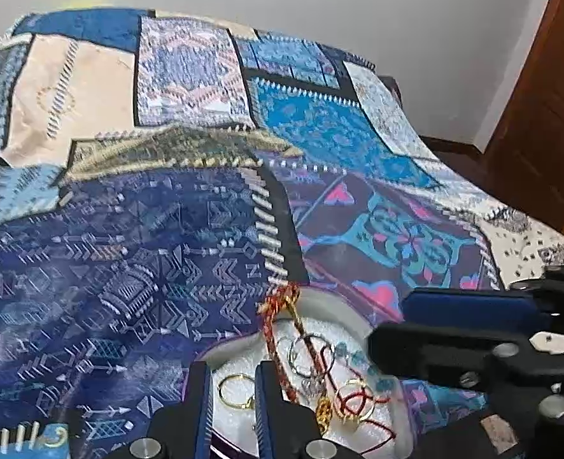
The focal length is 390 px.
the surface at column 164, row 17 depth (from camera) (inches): 24.8
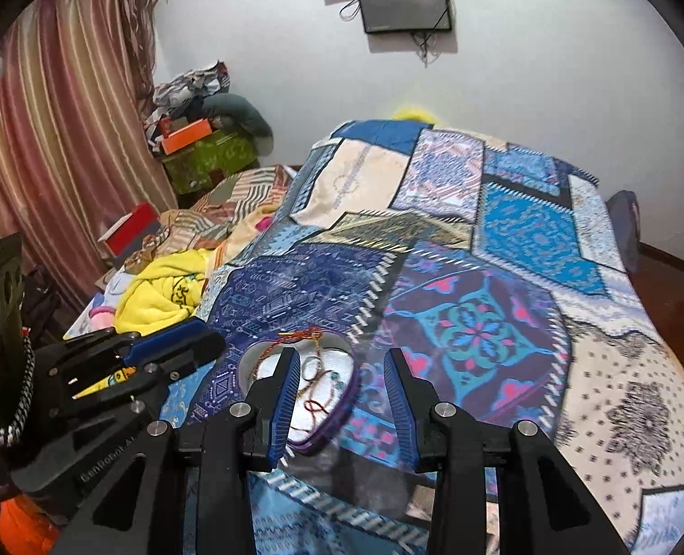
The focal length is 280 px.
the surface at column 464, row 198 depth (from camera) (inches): 20.2
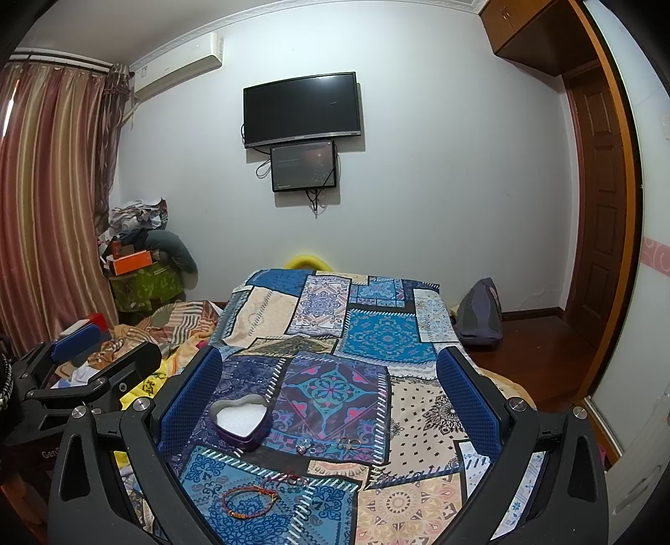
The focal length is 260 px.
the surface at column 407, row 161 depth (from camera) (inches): 55.3
